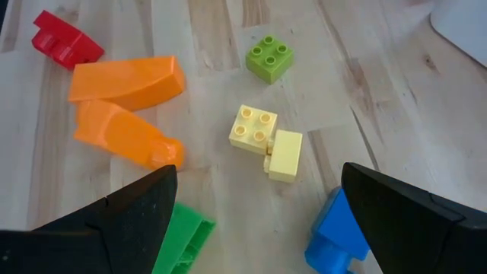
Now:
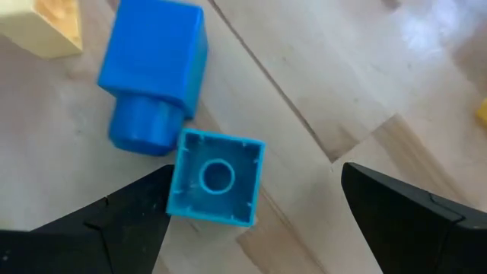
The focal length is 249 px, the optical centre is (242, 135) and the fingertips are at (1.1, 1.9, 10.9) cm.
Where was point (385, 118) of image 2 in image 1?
out of view
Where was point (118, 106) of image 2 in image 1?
[316, 245]
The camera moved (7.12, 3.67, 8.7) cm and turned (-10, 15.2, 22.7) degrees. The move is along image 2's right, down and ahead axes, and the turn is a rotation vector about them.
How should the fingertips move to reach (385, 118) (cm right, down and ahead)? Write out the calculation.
In image 1: out of view, so can't triangulate
Depth by eye ≈ 12.3 cm
Right of the camera = (x − centre x) × depth / focal length = (385 − 242) × 12.3 / 249 = 7.1 cm
Down from the camera = (y − centre y) × depth / focal length = (118 − 135) × 12.3 / 249 = -0.8 cm
Offset = (right, down, depth) − fingertips = (7.1, -0.8, 12.3) − (1.1, 1.9, 10.9) = (6.0, -2.7, 1.4) cm
If I closed now, would that point be between the fingertips? no
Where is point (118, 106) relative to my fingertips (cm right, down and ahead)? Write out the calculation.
In image 1: (316, 245)
Lens distortion: small
Corrected for the turn = (316, 245) rotated by (10, -15.2, -22.7) degrees = (272, 172)
Shift in x = 272 − 118 = 154 px
Pixels from centre = 272 − 242 = 30 px
Depth = (focal length × move right − pixels from centre × move ahead) / shift = (249 × 7.12 − 30 × 8.7) / 154 = (1772.88 − 261) / 154 = 1511.88 / 154 = 9.8 cm
Right of the camera = (x − centre x) × depth / focal length = (118 − 242) × 9.8 / 249 = -4.9 cm
Down from the camera = (y − centre y) × depth / focal length = (106 − 135) × 9.8 / 249 = -1.1 cm
Offset = (right, down, depth) − fingertips = (-4.9, -1.1, 9.8) − (1.1, 1.9, 10.9) = (-6.0, -3.0, -1.1) cm
If I closed now, would that point be between the fingertips? no
